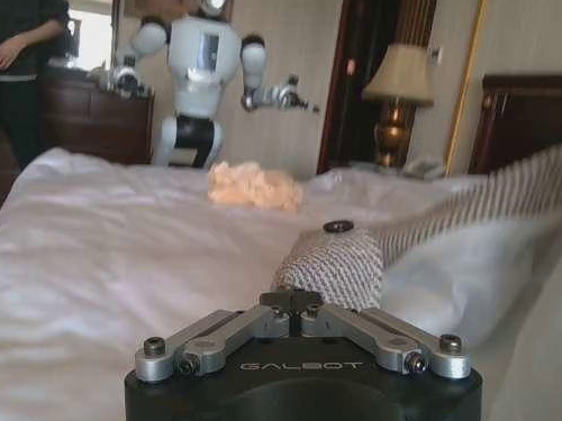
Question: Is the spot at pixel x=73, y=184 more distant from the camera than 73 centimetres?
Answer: Yes.

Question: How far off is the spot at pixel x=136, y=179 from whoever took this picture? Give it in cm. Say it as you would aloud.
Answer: One hundred thirty-seven centimetres.

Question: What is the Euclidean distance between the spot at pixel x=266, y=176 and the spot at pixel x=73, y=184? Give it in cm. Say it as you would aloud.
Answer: Fifty-four centimetres.

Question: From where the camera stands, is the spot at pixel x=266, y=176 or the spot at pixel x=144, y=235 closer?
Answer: The spot at pixel x=144, y=235.

